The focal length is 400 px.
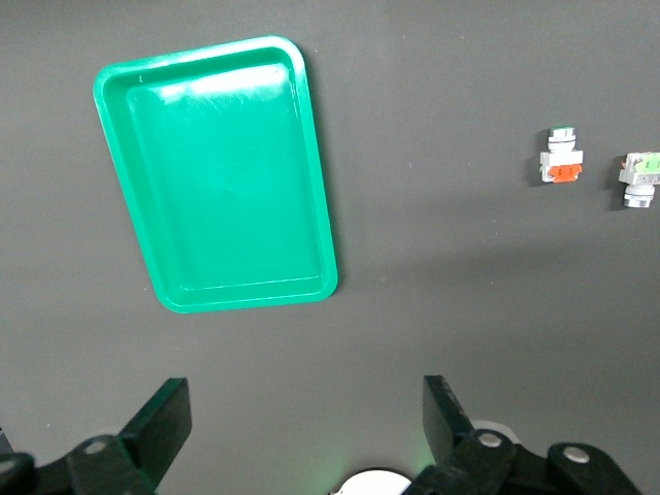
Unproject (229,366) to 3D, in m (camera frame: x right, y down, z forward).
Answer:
(-0.166, 0.183, 0.637)

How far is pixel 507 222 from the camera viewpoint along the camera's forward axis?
517 millimetres

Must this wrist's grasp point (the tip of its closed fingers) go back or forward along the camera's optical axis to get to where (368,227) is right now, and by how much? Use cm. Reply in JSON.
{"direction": "forward", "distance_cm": 37.3}

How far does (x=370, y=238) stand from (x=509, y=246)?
0.184m

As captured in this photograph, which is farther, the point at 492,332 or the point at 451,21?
the point at 492,332

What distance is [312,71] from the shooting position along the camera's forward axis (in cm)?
47.8

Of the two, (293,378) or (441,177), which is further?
(293,378)

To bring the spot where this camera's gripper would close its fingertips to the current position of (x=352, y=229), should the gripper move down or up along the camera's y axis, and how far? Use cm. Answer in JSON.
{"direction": "up", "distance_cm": 9.3}

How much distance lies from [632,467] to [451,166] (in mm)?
569

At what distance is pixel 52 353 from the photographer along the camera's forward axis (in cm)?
66.5

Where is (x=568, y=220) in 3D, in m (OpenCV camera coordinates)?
(0.302, -0.041, 0.509)

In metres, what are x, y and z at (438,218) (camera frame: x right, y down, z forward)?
(0.138, -0.044, 0.524)

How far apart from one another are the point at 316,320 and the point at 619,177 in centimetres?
43.5

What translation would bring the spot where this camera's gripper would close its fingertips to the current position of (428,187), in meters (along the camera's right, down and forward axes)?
(0.132, -0.145, 0.347)

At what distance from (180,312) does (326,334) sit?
22.6 cm

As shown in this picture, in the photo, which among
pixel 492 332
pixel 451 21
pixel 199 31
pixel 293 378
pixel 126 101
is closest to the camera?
pixel 451 21

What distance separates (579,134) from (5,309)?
875 mm

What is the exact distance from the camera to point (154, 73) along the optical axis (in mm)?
485

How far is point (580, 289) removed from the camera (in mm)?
538

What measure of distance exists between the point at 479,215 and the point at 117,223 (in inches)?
19.81

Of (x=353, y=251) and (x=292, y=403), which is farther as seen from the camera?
(x=292, y=403)

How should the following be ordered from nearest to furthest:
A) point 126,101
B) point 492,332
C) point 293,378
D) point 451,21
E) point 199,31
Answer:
1. point 451,21
2. point 199,31
3. point 126,101
4. point 492,332
5. point 293,378

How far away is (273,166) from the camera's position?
52.1 centimetres

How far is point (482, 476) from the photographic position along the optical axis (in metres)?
0.089

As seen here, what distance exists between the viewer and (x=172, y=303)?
0.574 m

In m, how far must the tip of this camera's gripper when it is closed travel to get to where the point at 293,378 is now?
0.493

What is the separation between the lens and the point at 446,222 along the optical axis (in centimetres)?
52.5
